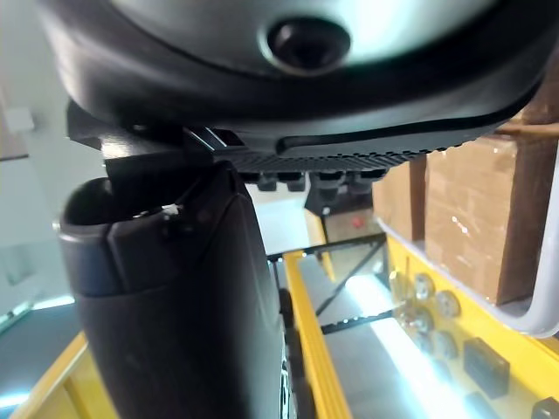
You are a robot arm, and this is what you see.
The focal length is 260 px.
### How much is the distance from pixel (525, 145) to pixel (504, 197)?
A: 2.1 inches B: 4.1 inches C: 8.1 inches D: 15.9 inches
A

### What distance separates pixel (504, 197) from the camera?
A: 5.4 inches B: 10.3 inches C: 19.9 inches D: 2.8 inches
B

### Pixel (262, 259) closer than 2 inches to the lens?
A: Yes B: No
B

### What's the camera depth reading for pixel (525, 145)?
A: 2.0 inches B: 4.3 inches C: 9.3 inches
C

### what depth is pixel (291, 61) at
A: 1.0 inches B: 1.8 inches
B

